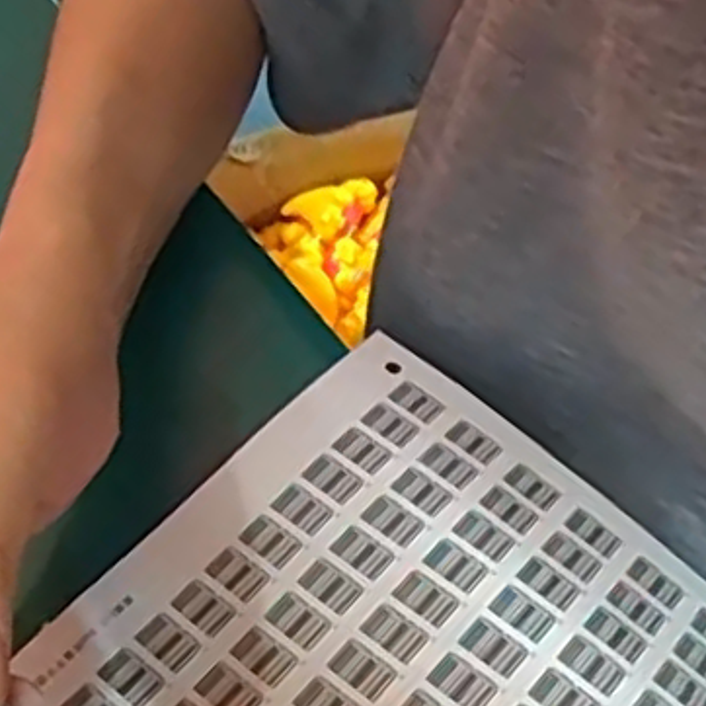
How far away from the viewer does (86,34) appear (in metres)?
0.327

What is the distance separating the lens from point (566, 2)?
23.0 centimetres

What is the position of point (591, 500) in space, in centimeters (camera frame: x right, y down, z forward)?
(6.4, 4.1, 31.2)

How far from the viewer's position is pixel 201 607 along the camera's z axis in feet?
0.886

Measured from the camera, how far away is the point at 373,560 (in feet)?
0.930

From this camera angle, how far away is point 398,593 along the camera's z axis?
0.909ft

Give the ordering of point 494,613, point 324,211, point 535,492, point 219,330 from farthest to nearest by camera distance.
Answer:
point 324,211
point 219,330
point 535,492
point 494,613

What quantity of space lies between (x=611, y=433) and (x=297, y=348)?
9.9 cm

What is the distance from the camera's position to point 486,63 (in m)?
0.257

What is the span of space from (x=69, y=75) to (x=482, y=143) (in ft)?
0.413

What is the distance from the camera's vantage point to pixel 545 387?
346 mm

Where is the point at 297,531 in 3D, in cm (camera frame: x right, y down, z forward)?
(-1.5, 4.7, 28.7)

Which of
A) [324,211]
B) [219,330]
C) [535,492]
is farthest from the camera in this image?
[324,211]

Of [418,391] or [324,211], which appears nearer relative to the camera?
[418,391]

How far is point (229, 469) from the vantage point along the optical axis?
0.299 metres

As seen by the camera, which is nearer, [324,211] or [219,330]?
[219,330]

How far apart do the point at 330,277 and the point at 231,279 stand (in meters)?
0.592

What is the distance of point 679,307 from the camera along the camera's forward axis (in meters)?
0.250

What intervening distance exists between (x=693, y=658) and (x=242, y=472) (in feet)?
0.407

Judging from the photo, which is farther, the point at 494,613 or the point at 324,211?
the point at 324,211

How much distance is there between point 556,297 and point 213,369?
0.361 ft

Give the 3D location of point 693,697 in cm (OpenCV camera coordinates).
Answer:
(8.2, 8.5, 27.7)
